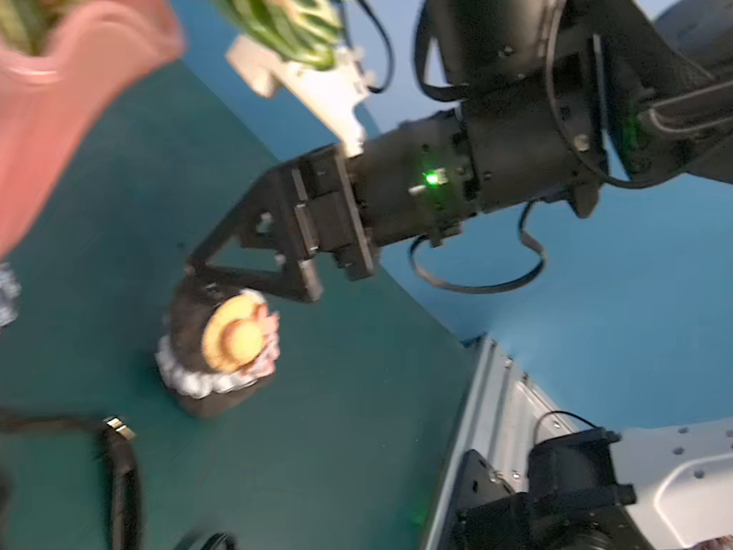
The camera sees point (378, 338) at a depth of 20.7 in.
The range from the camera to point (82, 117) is 6.6 in.
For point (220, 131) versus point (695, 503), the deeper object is point (220, 131).
